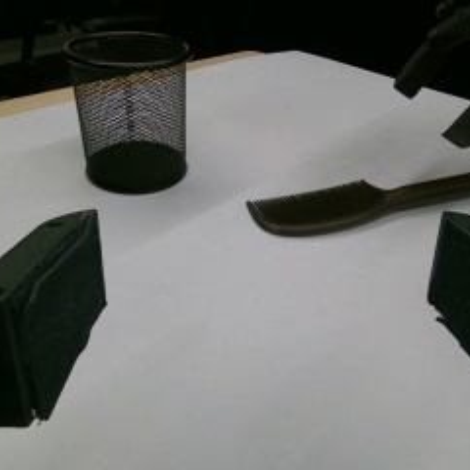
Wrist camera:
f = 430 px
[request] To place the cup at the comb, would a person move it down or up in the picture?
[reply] down
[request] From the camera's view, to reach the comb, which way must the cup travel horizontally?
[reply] right
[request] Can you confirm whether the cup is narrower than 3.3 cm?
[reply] nope
